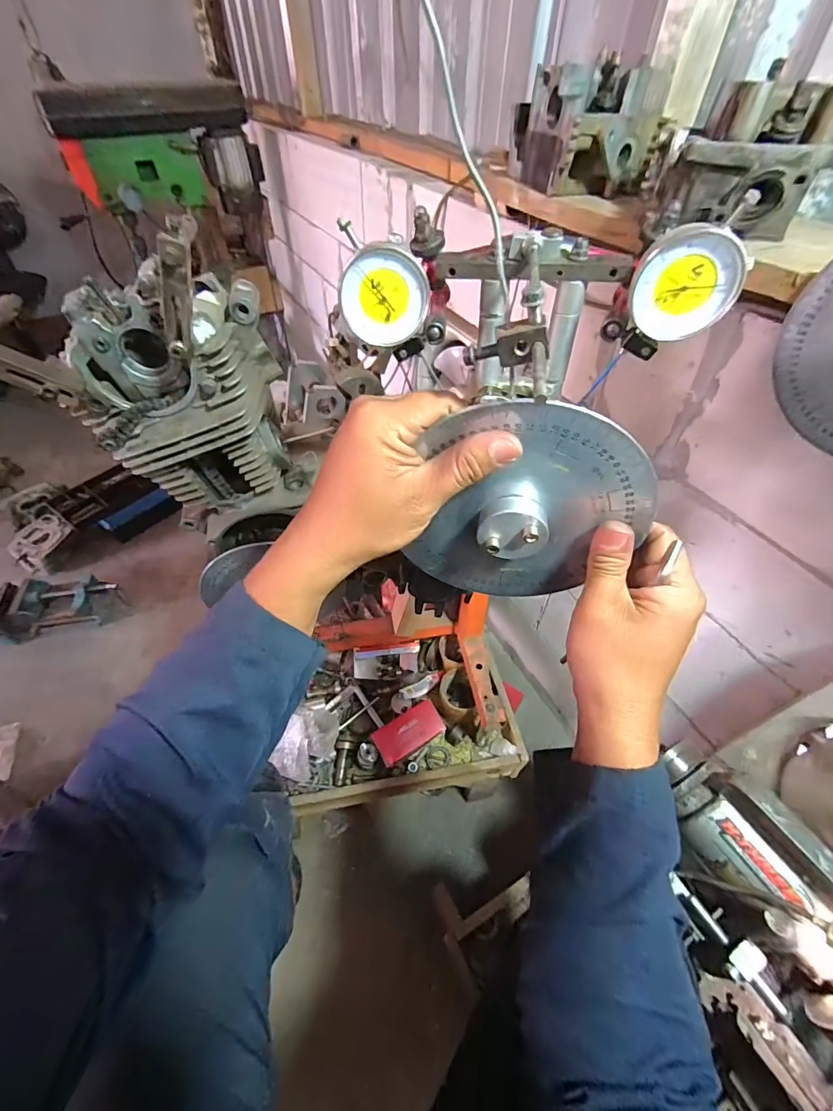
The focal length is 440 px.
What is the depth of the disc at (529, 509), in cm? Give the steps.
Opposite edges: (411, 542), (643, 542)
Actual size ~ 14.6 cm
Size in pixels = 643 - 411 = 232 px
Depth = focal length * actual size / size in pixels = 440 * 14.6 / 232 = 27.7 cm
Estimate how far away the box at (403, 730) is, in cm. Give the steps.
Opposite edges: (378, 753), (438, 713)
Actual size ~ 13.0 cm
Size in pixels = sqrt((438 - 378)**2 + (753 - 713)**2) = 72 px
Depth = focal length * actual size / size in pixels = 440 * 13.0 / 72 = 79.4 cm
